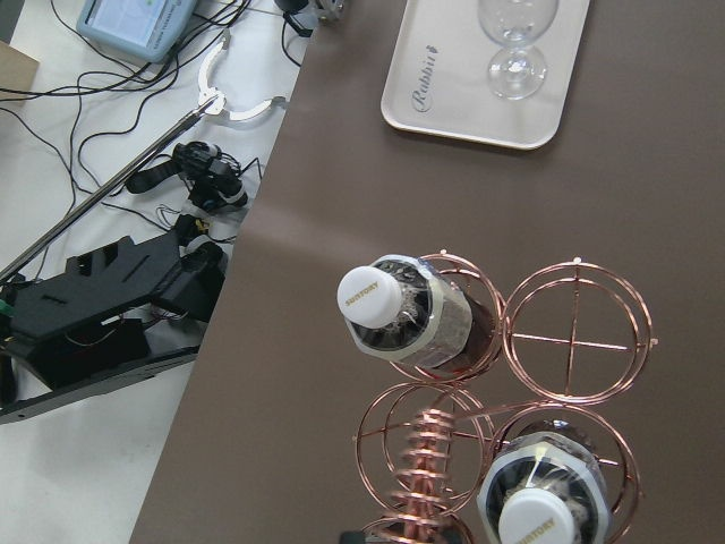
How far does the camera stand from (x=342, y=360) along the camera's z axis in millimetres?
632

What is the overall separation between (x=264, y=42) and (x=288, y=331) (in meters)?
0.48

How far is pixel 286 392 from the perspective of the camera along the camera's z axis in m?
0.65

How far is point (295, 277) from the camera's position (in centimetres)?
67.1

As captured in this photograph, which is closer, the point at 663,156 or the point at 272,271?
the point at 663,156

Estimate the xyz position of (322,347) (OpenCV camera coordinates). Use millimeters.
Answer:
(-50, 88, 643)

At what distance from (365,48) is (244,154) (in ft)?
0.84

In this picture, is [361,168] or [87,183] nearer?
[361,168]

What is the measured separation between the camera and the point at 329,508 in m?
0.61

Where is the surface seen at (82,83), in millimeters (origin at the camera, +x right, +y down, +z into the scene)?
(-493, -336, 921)

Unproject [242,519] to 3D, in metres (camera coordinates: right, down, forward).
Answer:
(-0.145, 0.295, 0.636)

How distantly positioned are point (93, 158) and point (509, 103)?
692mm

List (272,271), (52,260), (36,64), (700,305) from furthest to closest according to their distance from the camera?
(36,64) → (52,260) → (272,271) → (700,305)

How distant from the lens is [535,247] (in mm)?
577

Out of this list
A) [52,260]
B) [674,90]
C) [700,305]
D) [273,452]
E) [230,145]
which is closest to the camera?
[700,305]

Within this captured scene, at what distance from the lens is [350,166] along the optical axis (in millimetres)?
672

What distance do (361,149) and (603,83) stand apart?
286 millimetres

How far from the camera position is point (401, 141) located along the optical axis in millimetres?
656

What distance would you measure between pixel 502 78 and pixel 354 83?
0.19m

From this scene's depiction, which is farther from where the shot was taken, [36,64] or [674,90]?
[36,64]

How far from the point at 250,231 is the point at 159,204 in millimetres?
238

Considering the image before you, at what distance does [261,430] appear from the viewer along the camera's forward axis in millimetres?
649

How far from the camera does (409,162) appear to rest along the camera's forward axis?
2.122ft
